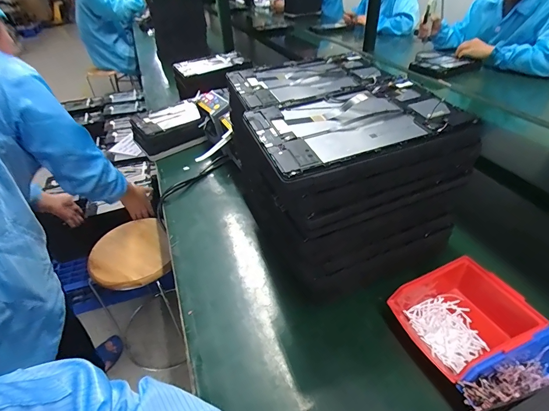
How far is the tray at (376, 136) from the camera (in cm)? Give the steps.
Edges: (258, 164), (475, 116)
True span ≈ 27.1 cm
Apparent span = √((475 − 258)² + (164 − 116)²) = 222 px
Focal length ≈ 320 px
Depth = focal length × true span ÷ apparent span = 320 × 27.1 ÷ 222 = 39.1 cm
